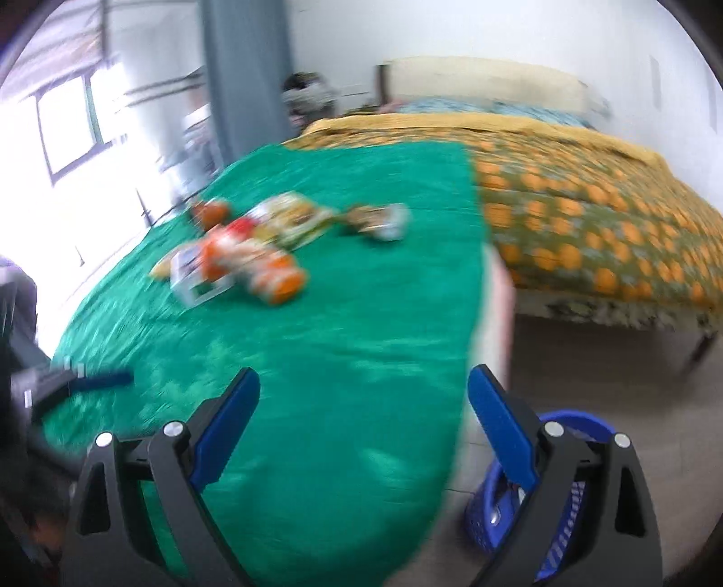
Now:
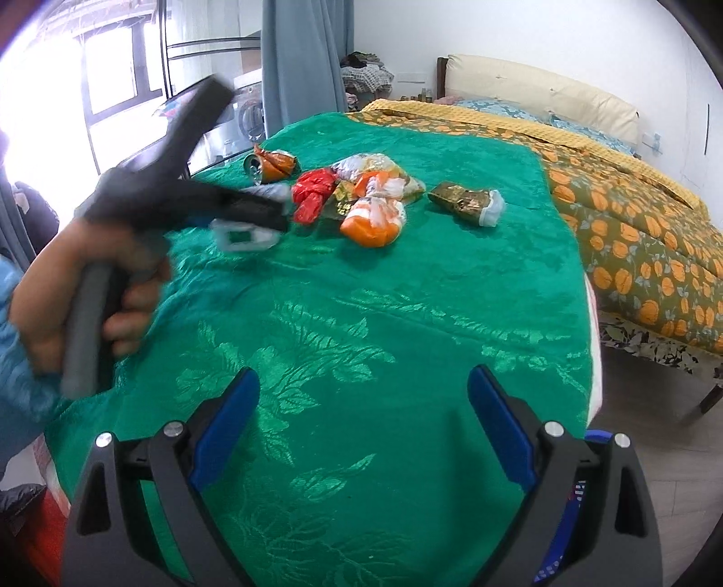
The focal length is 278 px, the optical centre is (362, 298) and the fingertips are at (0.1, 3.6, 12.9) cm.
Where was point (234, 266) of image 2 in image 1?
[176, 318]
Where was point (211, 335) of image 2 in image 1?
[160, 377]
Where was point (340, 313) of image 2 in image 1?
[247, 347]
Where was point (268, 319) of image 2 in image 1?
[197, 359]
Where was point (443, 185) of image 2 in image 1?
[356, 206]
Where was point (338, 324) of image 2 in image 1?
[244, 357]
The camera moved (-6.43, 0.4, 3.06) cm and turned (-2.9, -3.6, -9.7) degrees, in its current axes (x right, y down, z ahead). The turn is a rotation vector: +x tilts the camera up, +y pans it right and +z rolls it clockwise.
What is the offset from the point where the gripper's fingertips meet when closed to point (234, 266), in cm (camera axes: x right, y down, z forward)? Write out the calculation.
Same point in image 1: (176, 318)
Lens distortion: too large to triangulate
Estimated depth ≈ 21.6 cm
Right of the camera ≈ -10.7 cm
Down from the camera ≈ -2.7 cm
Offset = (right, down, depth) - fingertips = (-10.7, -2.7, 21.6) - (0.1, 3.6, 12.9) = (-10.8, -6.3, 8.7) cm
Is that point where the fingertips would close? no
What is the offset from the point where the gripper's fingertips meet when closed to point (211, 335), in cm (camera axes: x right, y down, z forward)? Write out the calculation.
Same point in image 1: (160, 377)
Lens distortion: too large to triangulate
Estimated depth ≈ 15.9 cm
Right of the camera ≈ -9.7 cm
Down from the camera ≈ 2.4 cm
Offset = (right, down, depth) - fingertips = (-9.7, 2.4, 15.9) - (0.1, 3.6, 12.9) = (-9.8, -1.2, 3.0) cm
Is that point where the fingertips would close? no
